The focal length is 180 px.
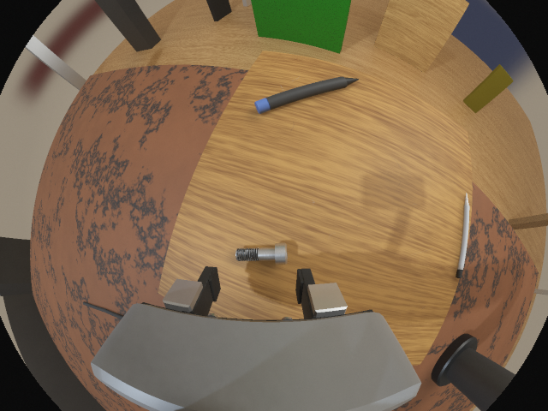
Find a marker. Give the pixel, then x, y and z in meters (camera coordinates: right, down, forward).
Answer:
(302, 92), at (0.031, -0.120, 0.169)

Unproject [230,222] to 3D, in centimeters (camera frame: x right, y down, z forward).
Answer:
(-4.0, 1.6, 16.8)

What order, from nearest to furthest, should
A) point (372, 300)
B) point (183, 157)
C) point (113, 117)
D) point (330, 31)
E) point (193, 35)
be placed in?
point (372, 300), point (183, 157), point (113, 117), point (330, 31), point (193, 35)

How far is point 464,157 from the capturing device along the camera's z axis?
15.2cm

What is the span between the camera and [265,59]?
19.8 centimetres

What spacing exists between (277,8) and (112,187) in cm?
159.4

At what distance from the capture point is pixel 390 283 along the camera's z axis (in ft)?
0.474

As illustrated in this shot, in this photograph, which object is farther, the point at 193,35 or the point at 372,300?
the point at 193,35

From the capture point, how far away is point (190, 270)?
0.540ft

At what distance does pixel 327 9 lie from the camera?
2.269 ft

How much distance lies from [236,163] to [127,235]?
16.9 centimetres

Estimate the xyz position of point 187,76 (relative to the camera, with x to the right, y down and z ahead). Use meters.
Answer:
(-0.130, -0.195, 0.209)

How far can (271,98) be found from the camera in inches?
6.64

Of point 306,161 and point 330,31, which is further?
point 330,31

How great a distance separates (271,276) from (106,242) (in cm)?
23.8

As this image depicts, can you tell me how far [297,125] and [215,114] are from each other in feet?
0.319

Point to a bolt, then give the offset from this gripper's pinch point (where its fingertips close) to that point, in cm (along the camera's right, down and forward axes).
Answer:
(264, 253), offset (0.4, -1.4, 2.3)

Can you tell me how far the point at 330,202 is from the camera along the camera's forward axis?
0.533 ft

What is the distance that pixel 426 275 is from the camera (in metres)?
0.140

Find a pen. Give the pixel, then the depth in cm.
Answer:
[463,239], 13.4 cm
